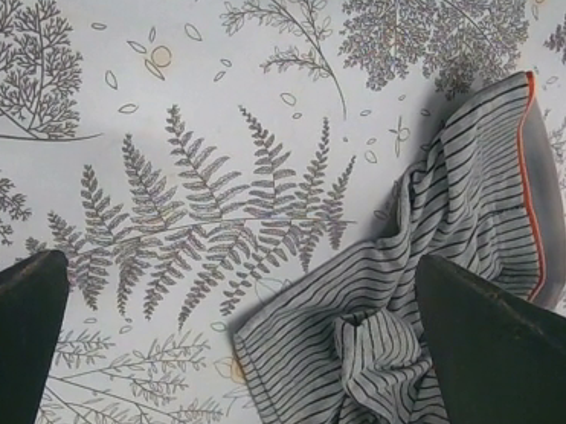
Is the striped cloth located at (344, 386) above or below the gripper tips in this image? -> below
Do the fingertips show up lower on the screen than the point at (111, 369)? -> no
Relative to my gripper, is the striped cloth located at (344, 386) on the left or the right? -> right
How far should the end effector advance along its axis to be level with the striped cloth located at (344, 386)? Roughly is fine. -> approximately 3 centimeters
